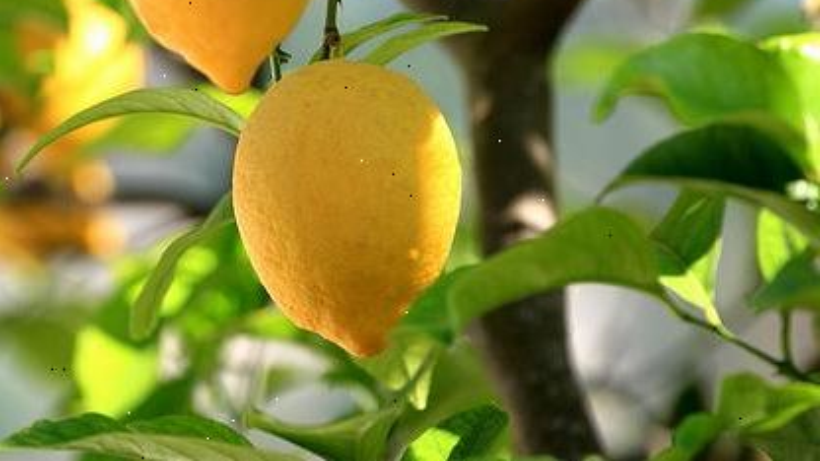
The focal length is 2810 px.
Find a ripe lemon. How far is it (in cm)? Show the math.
Location: (345, 197)
Endpoints: (343, 62), (353, 353)
Size in the image = √((353 - 343)² + (353 - 62)²) = 291 px
Real size ≈ 8.4 cm
Depth = focal length · real size / size in the image = 2810 · 8.4 / 291 = 81.1 cm
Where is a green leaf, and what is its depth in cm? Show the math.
Location: (541, 270)
Endpoints: (401, 324), (645, 237)
Size in the image = √((645 - 401)² + (324 - 237)²) = 259 px
Real size ≈ 7.3 cm
Depth = focal length · real size / size in the image = 2810 · 7.3 / 259 = 79.2 cm
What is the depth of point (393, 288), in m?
0.808
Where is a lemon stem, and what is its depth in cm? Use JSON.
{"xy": [332, 26], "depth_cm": 87.3}
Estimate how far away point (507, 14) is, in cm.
118.3
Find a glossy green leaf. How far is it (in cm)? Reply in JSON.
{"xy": [140, 438], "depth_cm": 80.3}
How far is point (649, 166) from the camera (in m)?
0.848
